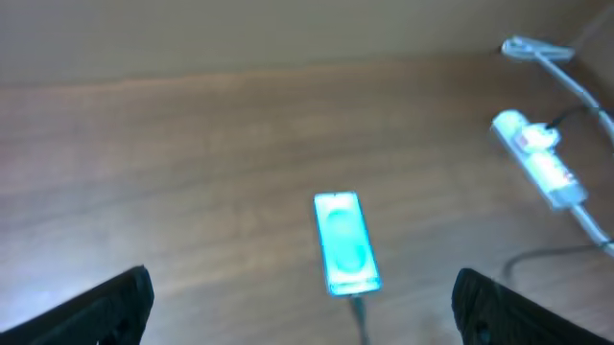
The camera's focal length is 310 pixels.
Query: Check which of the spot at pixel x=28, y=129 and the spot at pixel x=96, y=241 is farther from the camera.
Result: the spot at pixel x=28, y=129
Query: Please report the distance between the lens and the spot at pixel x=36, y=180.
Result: approximately 42.2 centimetres
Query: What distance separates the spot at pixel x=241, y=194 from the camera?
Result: approximately 45.7 centimetres
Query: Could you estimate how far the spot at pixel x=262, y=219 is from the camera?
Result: approximately 44.1 centimetres
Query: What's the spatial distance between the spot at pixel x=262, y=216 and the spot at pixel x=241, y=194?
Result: approximately 4.7 centimetres
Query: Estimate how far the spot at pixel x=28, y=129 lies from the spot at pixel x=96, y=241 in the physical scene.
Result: approximately 22.5 centimetres
